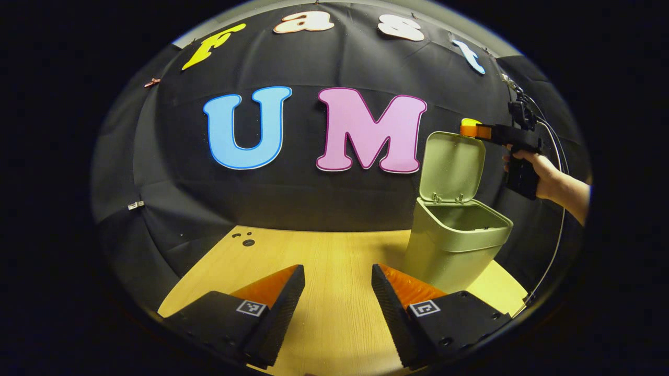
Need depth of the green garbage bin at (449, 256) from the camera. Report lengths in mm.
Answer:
Somewhere near 218 mm.
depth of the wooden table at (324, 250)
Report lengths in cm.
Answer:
Depth: 57.5 cm.
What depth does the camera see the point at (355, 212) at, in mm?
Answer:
Roughly 619 mm.
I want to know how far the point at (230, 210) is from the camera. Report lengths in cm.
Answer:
Estimated at 62.4 cm.
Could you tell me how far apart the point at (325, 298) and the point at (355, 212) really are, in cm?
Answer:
It comes to 36.3 cm.
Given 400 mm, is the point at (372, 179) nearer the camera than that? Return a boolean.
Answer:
False
